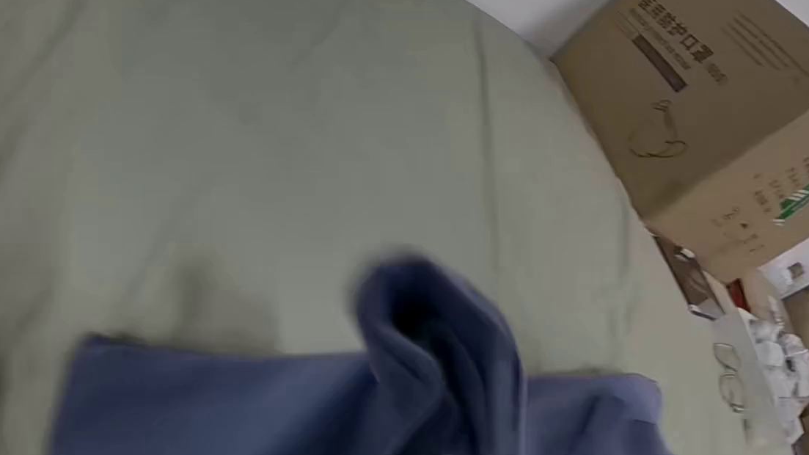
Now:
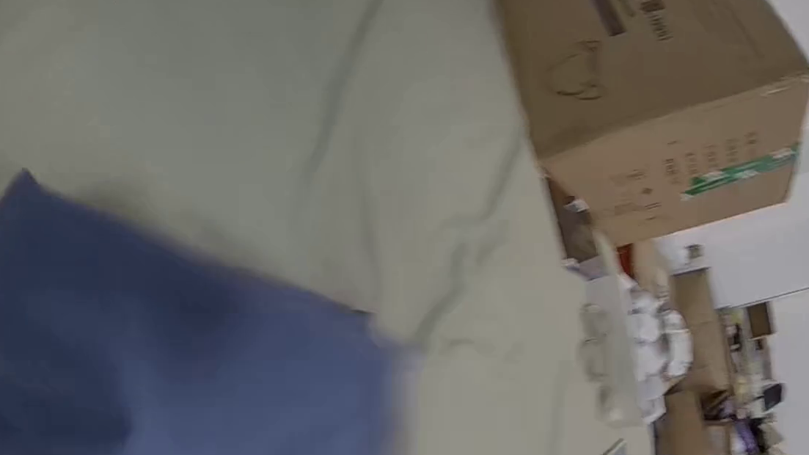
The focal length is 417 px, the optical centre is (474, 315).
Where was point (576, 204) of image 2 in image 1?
[684, 253]
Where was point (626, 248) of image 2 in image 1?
[735, 283]
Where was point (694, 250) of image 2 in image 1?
[797, 269]
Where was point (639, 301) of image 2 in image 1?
[760, 330]
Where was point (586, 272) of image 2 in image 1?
[707, 314]
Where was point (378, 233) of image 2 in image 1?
[554, 311]
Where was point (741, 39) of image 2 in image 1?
[787, 63]
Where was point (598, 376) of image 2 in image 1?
[739, 408]
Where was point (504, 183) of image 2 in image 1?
[627, 249]
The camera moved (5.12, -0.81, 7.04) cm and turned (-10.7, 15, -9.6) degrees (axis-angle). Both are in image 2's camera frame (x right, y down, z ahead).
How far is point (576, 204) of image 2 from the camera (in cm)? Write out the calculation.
Same point in image 1: (684, 253)
Lens distortion: too large to triangulate
Depth ≈ 80.7 cm
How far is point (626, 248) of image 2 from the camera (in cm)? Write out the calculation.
Same point in image 1: (735, 283)
Lens distortion: too large to triangulate
Depth ≈ 111.2 cm
